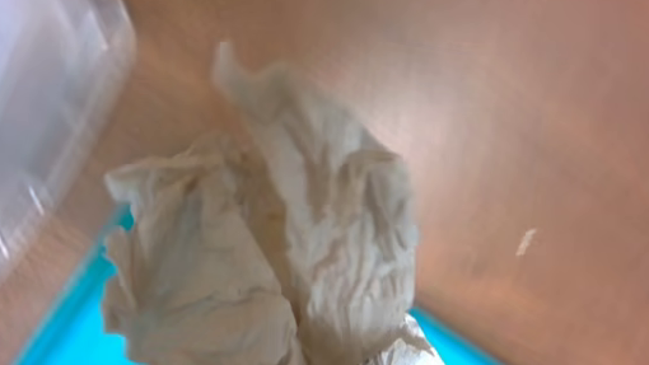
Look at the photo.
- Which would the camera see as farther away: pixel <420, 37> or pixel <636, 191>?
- pixel <636, 191>
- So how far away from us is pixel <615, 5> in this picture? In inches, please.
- about 9.2 inches
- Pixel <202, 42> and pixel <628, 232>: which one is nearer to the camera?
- pixel <202, 42>
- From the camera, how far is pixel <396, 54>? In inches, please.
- about 9.0 inches
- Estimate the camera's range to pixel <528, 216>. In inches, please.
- about 10.2 inches
